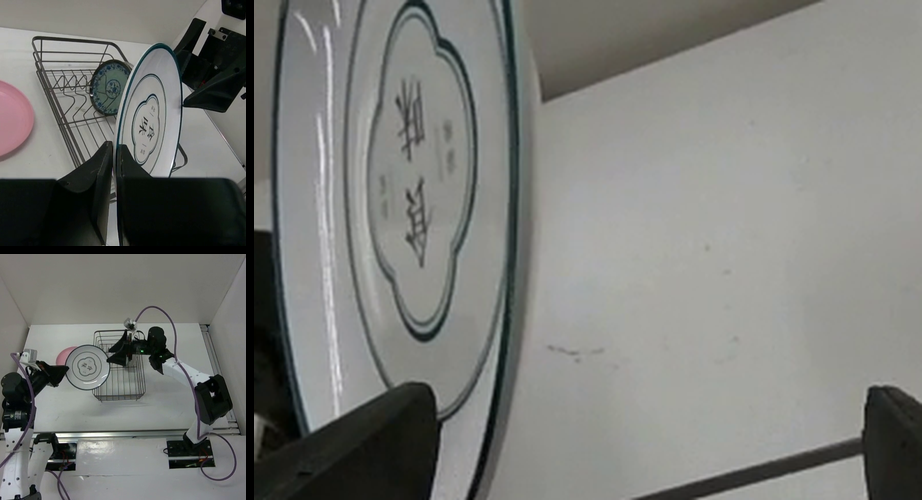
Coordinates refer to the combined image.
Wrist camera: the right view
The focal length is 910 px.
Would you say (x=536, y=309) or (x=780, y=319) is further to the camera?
(x=536, y=309)

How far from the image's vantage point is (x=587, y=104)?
719mm

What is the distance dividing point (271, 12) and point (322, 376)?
0.555 m

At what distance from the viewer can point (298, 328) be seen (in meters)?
0.259

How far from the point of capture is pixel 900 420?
119 mm

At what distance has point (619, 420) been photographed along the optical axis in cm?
50.1

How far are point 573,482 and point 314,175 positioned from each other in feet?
0.919

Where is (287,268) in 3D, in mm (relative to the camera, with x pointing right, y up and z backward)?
(-84, -6, -264)

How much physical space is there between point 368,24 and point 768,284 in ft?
1.088

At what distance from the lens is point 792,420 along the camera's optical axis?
450 mm

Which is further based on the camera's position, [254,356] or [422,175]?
[254,356]

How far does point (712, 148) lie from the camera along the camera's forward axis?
61.6 centimetres

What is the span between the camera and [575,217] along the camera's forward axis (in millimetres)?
634

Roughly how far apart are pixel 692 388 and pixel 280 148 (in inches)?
11.29

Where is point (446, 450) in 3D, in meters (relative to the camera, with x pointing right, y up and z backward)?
(-0.027, -0.039, -0.179)

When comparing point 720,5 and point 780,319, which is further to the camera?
point 720,5

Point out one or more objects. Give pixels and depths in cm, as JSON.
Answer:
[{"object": "plate", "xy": [397, 158], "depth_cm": 22.1}]

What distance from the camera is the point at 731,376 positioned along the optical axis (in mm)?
485
